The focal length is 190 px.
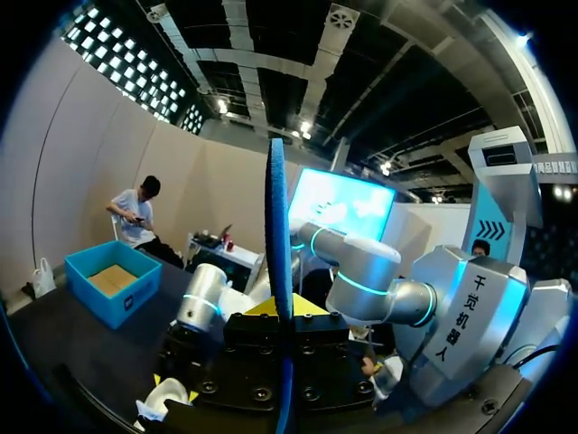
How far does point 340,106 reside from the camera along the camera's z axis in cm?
439.3

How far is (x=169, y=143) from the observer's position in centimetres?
205.1

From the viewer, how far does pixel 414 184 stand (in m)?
6.168

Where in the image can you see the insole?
[278,271]

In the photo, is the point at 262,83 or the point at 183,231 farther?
the point at 262,83

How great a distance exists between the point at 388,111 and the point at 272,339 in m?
5.321

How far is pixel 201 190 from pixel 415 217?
3.034 meters

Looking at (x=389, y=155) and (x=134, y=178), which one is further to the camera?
(x=389, y=155)

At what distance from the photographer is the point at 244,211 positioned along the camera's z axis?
7.827ft

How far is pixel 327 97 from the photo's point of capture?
4189 mm

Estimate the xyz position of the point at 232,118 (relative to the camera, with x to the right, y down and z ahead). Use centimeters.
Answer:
(-210.2, -391.4, 635.0)

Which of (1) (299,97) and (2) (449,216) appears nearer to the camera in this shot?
(2) (449,216)

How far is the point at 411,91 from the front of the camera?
280.2 cm

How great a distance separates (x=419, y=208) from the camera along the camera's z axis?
2.784 meters

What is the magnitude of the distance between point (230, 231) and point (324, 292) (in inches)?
58.40

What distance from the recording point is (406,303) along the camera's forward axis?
0.354m

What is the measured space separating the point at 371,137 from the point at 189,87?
244.36 inches

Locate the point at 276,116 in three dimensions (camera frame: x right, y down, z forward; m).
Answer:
(-0.356, -3.497, 5.679)
